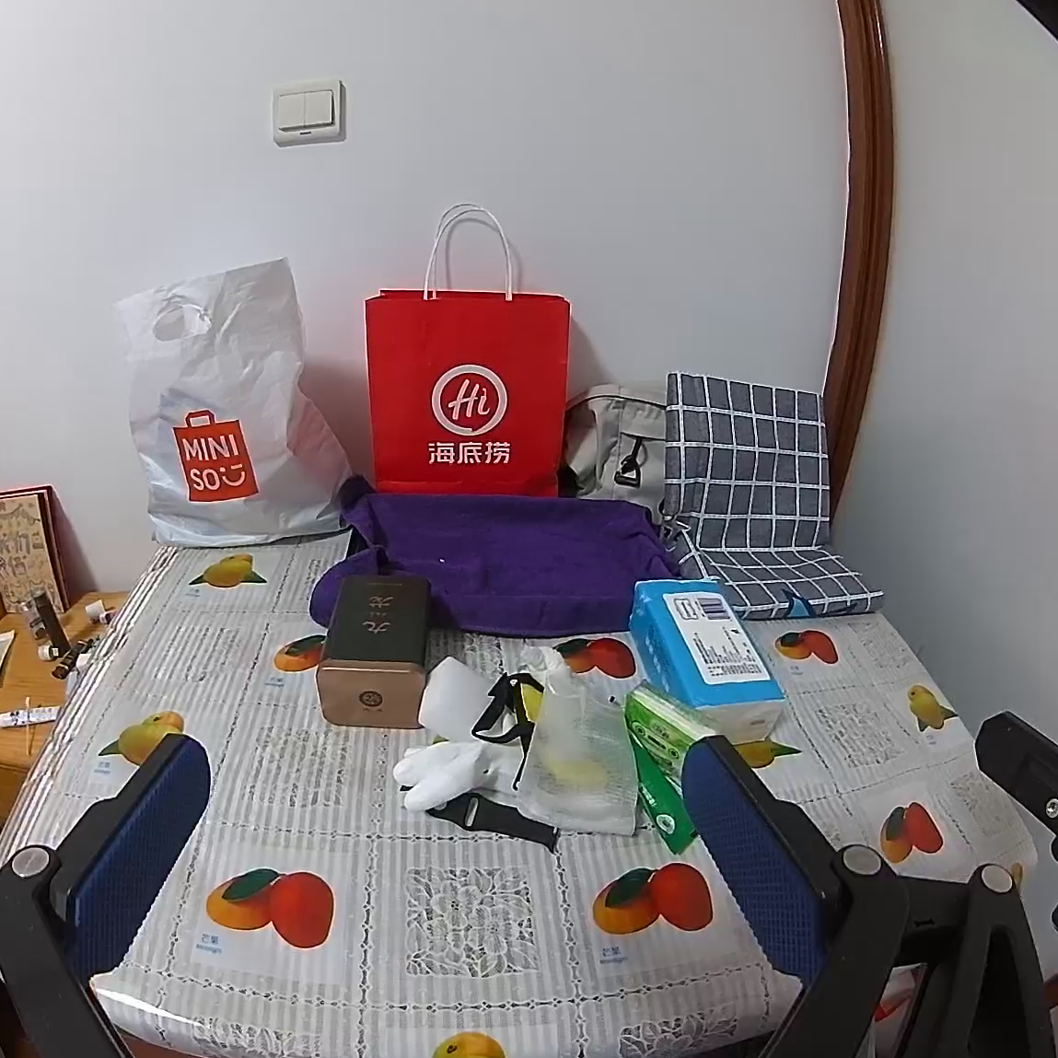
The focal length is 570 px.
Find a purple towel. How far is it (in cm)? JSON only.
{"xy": [504, 565], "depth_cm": 62.0}
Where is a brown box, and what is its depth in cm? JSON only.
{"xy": [374, 657], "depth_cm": 41.3}
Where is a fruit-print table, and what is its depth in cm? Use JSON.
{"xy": [457, 942], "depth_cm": 29.3}
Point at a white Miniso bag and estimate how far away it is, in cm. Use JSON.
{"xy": [226, 435], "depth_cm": 54.2}
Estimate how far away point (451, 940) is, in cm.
29.3
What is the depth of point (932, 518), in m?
0.58
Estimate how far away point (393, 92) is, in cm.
50.7
